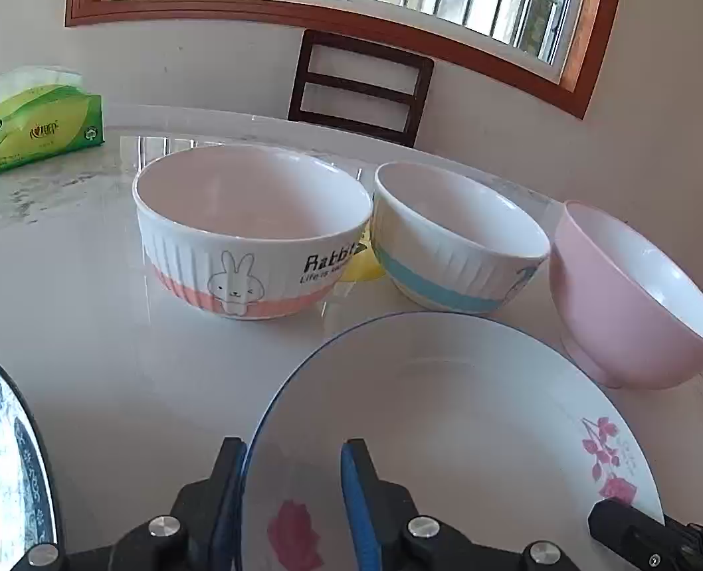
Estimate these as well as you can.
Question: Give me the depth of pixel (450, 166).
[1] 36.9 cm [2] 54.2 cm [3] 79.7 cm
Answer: [2]

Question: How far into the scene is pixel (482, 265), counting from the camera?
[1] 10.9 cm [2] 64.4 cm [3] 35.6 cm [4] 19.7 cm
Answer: [4]

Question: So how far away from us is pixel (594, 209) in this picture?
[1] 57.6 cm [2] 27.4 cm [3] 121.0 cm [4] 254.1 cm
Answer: [2]

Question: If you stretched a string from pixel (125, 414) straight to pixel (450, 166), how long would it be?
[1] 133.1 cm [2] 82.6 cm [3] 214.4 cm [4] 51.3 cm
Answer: [4]

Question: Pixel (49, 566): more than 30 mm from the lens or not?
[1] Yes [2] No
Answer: [1]

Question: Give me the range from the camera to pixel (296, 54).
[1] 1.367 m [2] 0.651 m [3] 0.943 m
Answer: [3]

